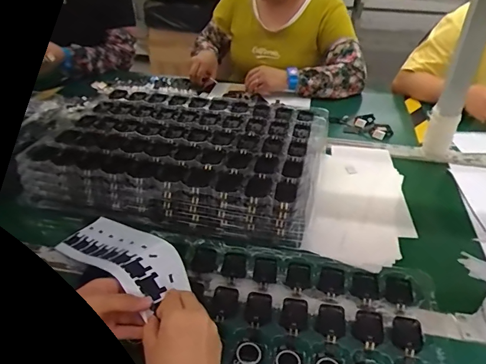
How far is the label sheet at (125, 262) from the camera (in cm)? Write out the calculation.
Opposite edges: (84, 227), (190, 291)
Physical span: about 17.0 cm
Apparent span = sqrt((190 - 84)^2 + (291 - 227)^2) = 124 px
Focal length: about 390 px
Depth = focal length * physical span / apparent span = 390 * 17.0 / 124 = 53.5 cm
